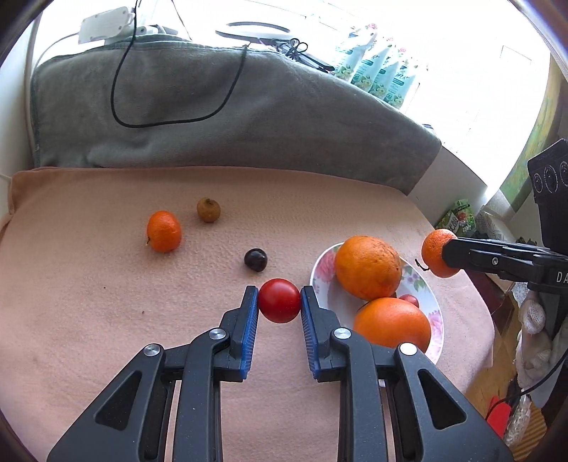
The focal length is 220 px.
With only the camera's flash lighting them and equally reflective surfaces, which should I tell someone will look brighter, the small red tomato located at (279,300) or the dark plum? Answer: the small red tomato
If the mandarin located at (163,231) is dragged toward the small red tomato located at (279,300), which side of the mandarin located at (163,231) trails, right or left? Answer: left
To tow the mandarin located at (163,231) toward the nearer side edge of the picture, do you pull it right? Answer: no
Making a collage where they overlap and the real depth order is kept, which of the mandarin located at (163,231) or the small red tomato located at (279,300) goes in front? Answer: the small red tomato
